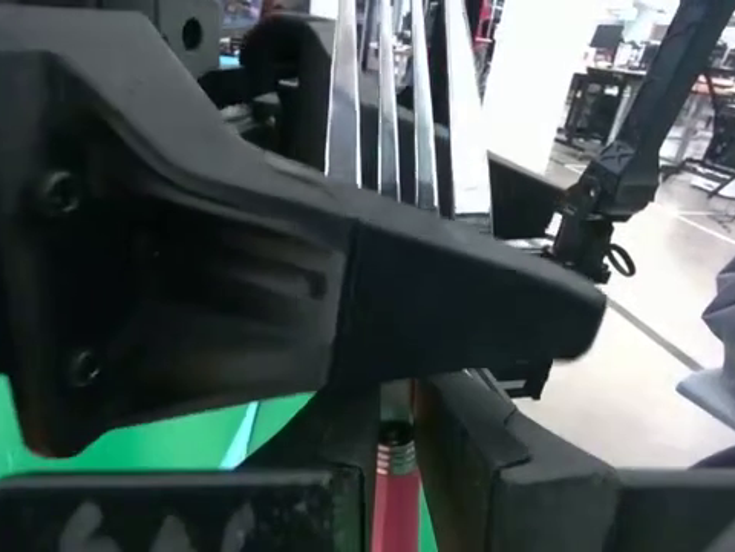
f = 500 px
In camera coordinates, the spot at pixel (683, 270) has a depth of 325.2 centimetres.
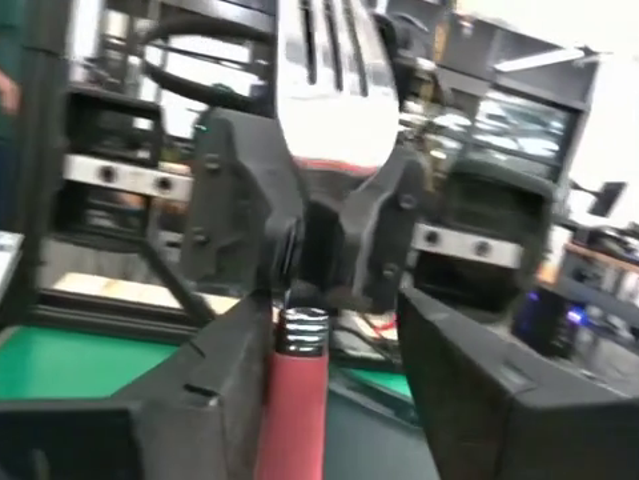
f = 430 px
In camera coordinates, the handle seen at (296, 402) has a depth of 9.8 centimetres.
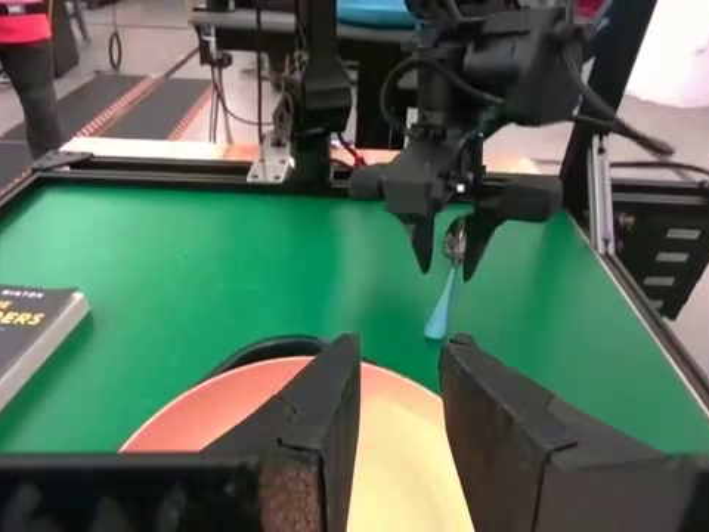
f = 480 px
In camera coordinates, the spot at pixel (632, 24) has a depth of 53.9 centimetres.
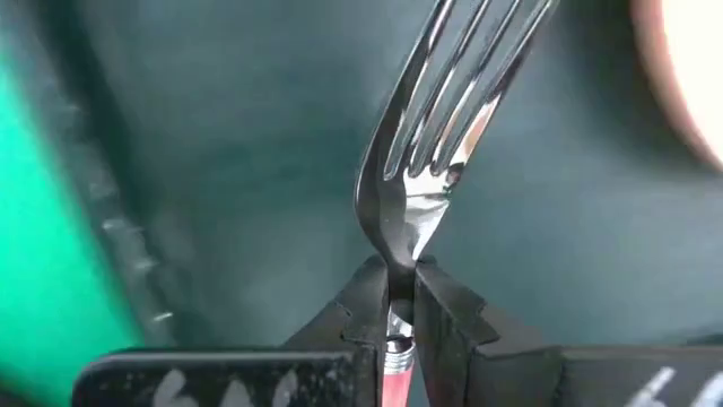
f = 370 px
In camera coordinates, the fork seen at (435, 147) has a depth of 10.4 centimetres.
